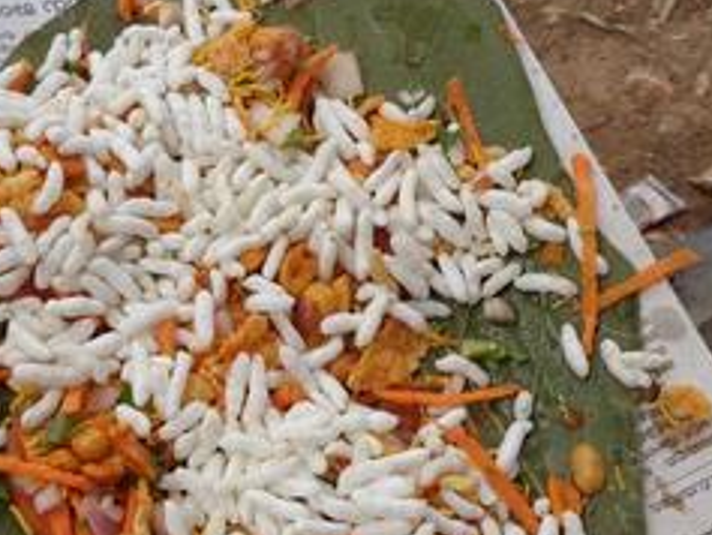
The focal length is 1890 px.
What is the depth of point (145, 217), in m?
0.371
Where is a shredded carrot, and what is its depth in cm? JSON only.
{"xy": [590, 247], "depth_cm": 38.2}
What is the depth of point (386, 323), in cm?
36.9
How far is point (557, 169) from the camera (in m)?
0.392
